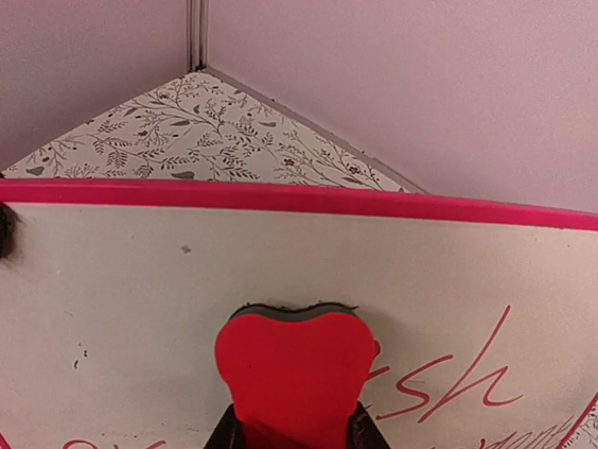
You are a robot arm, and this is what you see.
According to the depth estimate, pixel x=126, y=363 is 10.1cm from the camera.
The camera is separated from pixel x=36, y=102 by 44.3cm.
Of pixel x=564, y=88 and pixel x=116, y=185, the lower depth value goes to pixel x=116, y=185.
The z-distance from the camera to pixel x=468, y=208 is 9.2cm.
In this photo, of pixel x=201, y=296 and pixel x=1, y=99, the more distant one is pixel x=1, y=99.
